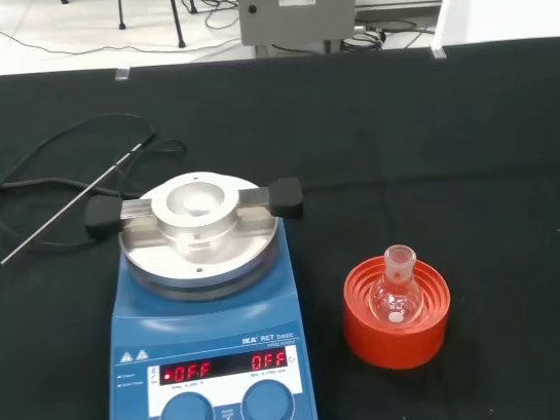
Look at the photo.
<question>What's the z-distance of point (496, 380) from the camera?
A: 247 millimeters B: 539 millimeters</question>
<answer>B</answer>
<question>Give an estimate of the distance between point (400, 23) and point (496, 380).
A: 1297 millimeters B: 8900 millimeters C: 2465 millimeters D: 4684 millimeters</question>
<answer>C</answer>
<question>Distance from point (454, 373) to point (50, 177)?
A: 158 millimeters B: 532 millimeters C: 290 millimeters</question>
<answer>B</answer>
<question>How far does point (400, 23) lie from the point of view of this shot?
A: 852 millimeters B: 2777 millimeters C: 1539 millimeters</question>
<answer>B</answer>
